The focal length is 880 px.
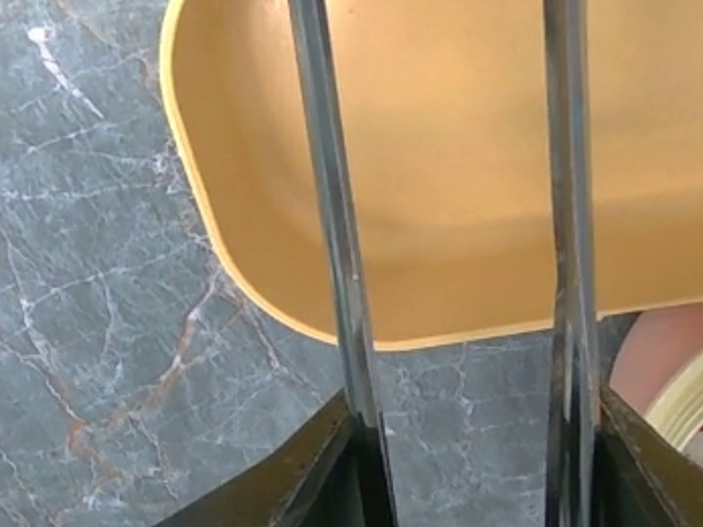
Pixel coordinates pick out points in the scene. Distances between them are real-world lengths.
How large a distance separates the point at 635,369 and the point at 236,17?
13.6cm

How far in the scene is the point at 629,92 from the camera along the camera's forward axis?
0.690 ft

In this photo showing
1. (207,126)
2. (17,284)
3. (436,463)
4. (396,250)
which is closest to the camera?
(207,126)

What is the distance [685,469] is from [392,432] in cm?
18.5

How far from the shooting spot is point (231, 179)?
0.20m

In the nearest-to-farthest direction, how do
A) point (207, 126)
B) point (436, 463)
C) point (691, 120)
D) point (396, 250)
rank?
point (207, 126) → point (691, 120) → point (396, 250) → point (436, 463)

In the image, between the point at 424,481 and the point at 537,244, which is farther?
the point at 424,481

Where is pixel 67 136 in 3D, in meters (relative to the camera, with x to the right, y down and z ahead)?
(-0.069, -0.031, 0.231)

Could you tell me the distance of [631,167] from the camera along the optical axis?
22.0cm

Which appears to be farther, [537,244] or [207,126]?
[537,244]

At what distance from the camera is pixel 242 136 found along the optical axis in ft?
0.69

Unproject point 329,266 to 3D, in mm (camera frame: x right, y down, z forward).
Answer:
(-5, 1, 223)

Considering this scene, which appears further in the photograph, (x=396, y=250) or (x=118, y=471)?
(x=118, y=471)

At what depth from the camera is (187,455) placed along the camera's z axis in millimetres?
286

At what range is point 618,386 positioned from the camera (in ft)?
0.79

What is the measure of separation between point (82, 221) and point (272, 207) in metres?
0.05

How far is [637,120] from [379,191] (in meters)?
0.07

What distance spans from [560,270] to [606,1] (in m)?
0.07

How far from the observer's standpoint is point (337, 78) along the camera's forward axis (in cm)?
21.5

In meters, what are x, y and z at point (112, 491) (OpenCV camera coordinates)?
(-0.076, 0.074, 0.295)

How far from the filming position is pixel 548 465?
0.930ft

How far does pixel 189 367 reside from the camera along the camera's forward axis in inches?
10.51
